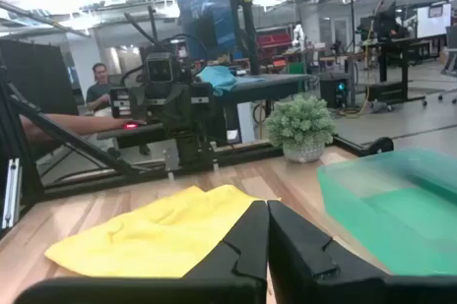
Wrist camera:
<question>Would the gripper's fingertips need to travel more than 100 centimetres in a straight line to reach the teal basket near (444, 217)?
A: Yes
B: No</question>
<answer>B: No</answer>
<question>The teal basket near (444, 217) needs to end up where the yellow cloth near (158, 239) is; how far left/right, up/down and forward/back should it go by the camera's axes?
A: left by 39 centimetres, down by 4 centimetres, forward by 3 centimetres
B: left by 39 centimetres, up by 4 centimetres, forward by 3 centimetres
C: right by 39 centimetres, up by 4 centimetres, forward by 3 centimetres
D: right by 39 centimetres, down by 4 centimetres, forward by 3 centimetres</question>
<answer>A: left by 39 centimetres, down by 4 centimetres, forward by 3 centimetres</answer>
